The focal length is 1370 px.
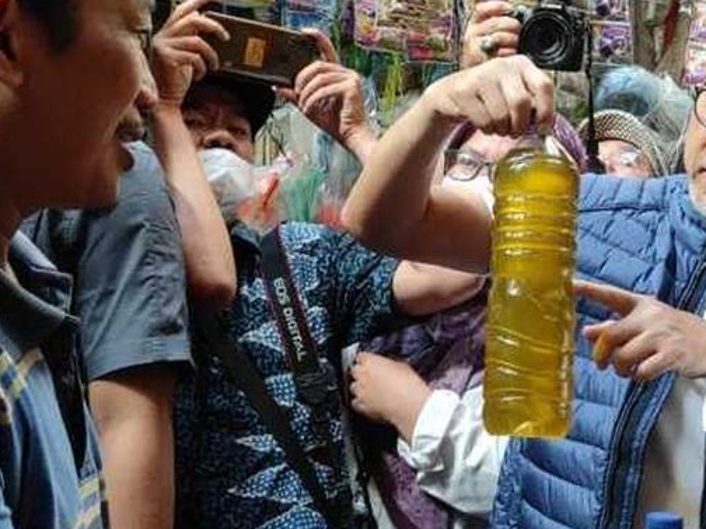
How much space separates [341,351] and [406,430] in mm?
208

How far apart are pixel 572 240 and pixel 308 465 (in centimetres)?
78

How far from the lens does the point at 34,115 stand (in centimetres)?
134

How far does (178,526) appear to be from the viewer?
2.31 metres

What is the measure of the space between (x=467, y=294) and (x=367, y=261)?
0.65 ft

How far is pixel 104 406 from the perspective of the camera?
200 centimetres

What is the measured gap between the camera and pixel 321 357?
8.05ft

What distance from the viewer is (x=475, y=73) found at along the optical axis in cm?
183

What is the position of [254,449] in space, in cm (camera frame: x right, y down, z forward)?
(-16, 31, 231)

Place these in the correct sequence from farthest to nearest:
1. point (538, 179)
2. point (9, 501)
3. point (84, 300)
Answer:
1. point (84, 300)
2. point (538, 179)
3. point (9, 501)

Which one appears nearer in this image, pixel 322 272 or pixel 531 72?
pixel 531 72

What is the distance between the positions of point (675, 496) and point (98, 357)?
2.88 ft

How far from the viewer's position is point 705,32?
4106mm

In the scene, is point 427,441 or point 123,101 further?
point 427,441

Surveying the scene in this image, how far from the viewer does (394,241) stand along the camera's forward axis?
2249 millimetres

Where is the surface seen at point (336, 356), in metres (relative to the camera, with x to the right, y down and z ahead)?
(-0.03, 0.17, 2.60)

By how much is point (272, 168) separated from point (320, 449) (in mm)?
1054

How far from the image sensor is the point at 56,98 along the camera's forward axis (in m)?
1.34

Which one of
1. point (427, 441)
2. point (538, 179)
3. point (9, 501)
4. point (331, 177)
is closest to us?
point (9, 501)

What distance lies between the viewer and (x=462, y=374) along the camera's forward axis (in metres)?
2.58

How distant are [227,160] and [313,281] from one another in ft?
1.09

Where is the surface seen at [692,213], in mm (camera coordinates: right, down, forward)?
(540, -82, 2145)

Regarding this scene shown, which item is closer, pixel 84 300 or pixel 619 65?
pixel 84 300
